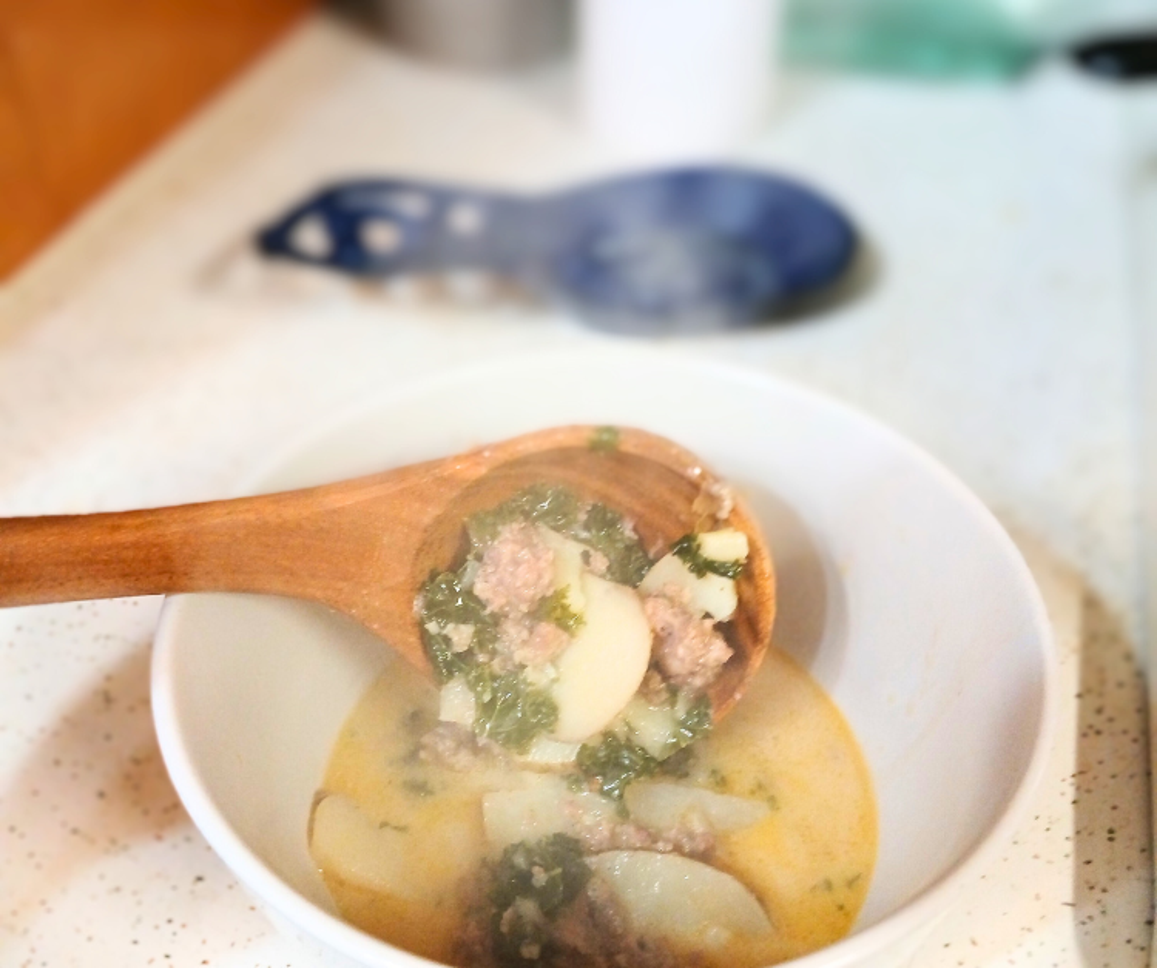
I'm curious how long the potato slice at pixel 681,897 is. Reply in plain English. Roughly 1.3 in at its longest.
Checking: how far is the bowl interior at pixel 839,612 from my camera right now? Reply in plain English. It's roughly 12.7 in from the lens.
What's the real length of the bowl interior at pixel 839,612, longest dimension? Reply in plain English. Somewhere around 6.1 in.
